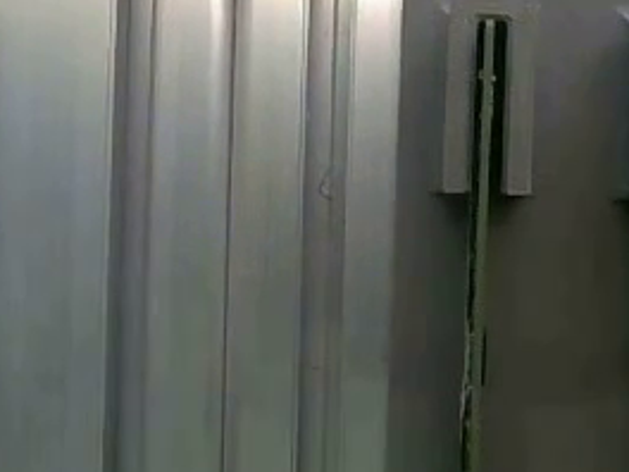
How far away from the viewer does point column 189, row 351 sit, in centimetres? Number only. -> 19.7
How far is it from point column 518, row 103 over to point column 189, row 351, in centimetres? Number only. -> 8.5
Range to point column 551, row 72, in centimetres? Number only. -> 17.9
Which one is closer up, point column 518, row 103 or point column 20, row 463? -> point column 518, row 103
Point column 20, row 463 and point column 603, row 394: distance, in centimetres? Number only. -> 11.8
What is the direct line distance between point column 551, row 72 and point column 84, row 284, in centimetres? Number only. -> 10.4
